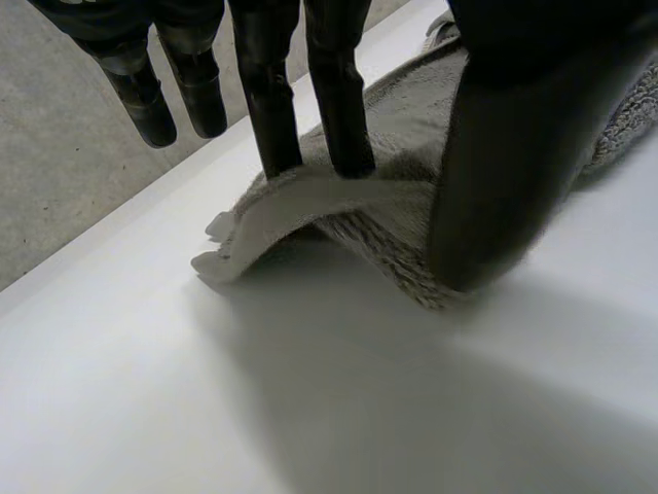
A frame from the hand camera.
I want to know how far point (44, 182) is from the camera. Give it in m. Its depth is about 0.508 m.
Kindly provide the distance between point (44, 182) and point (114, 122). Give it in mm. Somewhere around 117 mm.
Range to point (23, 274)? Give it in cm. Roughly 51.0 cm.
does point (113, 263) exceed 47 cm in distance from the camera No
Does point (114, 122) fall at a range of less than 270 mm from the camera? No
